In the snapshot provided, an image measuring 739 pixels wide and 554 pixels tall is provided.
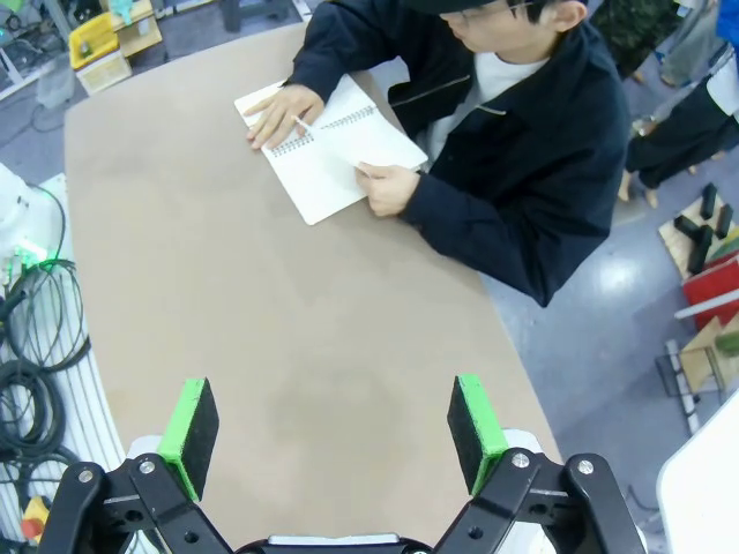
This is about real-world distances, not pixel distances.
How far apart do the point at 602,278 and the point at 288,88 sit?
1.610 meters

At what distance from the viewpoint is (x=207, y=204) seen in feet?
2.017

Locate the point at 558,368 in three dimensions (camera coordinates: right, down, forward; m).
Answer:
(0.756, 0.328, 1.555)

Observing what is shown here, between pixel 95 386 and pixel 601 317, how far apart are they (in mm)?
1811

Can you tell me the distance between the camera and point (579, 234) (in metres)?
0.543

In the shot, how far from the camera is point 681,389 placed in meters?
1.543

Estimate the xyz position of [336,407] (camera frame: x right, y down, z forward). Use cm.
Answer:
(-4.5, 16.5, 55.7)

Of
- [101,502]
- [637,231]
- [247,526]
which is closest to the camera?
[101,502]

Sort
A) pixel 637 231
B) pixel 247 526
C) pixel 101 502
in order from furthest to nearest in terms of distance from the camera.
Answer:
pixel 637 231 > pixel 247 526 > pixel 101 502

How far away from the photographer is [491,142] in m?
0.631

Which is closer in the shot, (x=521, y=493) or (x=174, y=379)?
(x=521, y=493)

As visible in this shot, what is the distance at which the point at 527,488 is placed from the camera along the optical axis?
8.3 centimetres

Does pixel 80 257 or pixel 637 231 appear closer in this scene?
pixel 80 257

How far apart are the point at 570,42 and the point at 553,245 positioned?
0.287 m

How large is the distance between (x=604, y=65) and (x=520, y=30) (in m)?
0.163

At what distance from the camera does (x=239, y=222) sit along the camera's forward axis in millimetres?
613

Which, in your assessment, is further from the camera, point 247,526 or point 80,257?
point 80,257

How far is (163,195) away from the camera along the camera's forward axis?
0.612 m

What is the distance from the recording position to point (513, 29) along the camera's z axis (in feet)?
1.271

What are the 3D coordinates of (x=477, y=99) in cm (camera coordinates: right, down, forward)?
(17.8, -31.0, 63.6)

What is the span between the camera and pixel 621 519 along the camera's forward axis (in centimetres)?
6.9

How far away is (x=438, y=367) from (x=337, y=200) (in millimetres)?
292

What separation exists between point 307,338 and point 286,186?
0.239 metres
